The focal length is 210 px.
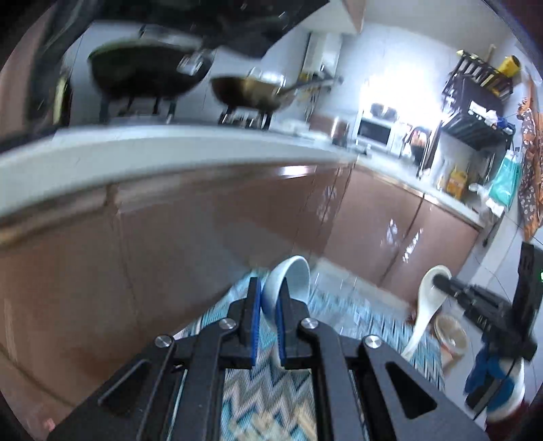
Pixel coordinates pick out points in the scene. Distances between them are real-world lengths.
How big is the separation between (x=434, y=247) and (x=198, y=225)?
1.227 meters

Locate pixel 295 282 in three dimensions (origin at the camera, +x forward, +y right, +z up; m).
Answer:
(0.136, 0.018, -0.036)

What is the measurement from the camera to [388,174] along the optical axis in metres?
0.977

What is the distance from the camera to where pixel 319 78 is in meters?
0.440

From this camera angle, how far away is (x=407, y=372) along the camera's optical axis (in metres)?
0.045

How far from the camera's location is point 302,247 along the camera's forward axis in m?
0.858

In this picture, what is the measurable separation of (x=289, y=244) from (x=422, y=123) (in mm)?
1484

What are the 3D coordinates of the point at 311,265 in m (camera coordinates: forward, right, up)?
(1.240, 0.261, -0.228)

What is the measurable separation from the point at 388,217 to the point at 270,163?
94.5 cm

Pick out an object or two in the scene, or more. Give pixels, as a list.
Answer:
- pale blue spoon [288,281]

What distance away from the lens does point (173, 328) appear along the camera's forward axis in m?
0.348

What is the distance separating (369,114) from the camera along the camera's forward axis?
52.53 inches

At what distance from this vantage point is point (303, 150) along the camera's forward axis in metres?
0.468

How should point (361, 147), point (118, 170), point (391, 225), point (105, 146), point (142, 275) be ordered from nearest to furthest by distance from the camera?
1. point (105, 146)
2. point (118, 170)
3. point (142, 275)
4. point (391, 225)
5. point (361, 147)

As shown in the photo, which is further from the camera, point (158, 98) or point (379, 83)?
point (379, 83)

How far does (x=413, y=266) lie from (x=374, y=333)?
85.9 centimetres

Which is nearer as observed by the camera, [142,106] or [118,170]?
[118,170]

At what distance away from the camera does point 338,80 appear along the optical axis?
407 mm
